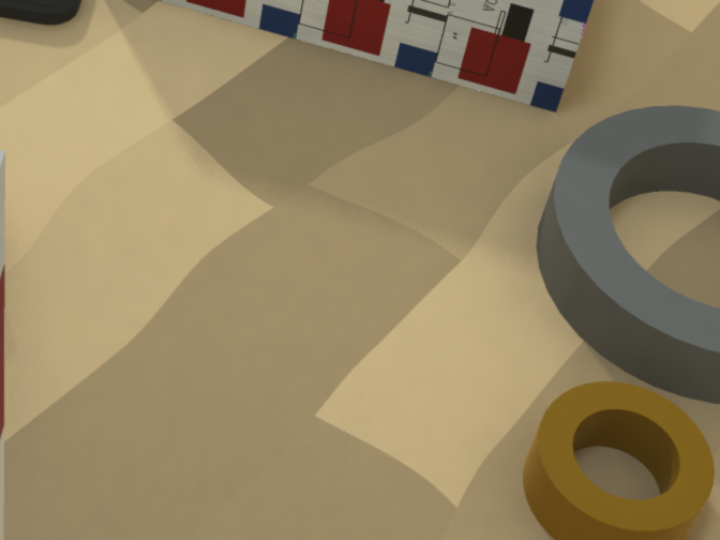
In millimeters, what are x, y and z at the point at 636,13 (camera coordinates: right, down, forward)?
(109, -101, 648)

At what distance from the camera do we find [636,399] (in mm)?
491

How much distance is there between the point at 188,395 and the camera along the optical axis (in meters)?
0.49

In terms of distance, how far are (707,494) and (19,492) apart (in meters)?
0.19

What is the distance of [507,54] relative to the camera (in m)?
0.59

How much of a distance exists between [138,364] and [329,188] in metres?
0.10

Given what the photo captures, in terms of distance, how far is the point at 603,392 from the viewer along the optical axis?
0.49 metres

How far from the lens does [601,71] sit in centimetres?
62.0

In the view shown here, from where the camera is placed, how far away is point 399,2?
580 millimetres

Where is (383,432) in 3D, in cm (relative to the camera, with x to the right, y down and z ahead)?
(0.7, 4.8, 49.2)

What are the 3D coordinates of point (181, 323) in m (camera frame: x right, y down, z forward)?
(-0.055, 0.016, 0.507)

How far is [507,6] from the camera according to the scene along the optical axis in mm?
571

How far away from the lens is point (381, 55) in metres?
0.60

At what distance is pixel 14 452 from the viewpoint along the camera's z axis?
1.530ft
